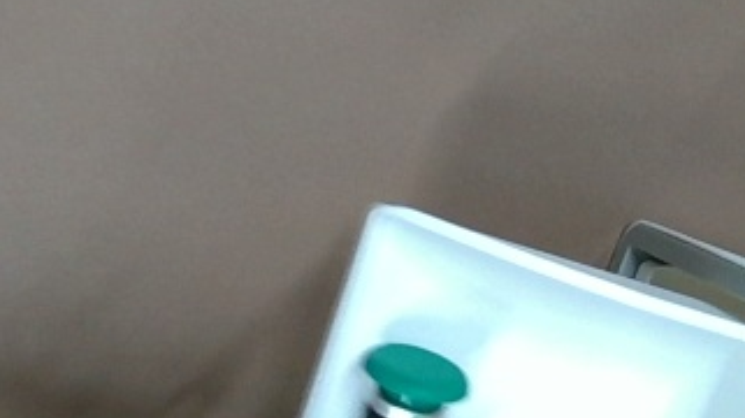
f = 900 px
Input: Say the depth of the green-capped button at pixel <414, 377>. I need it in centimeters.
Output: I'd say 30.9 centimeters.
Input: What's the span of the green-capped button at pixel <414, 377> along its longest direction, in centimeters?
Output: I make the green-capped button at pixel <414, 377> about 3.6 centimeters.
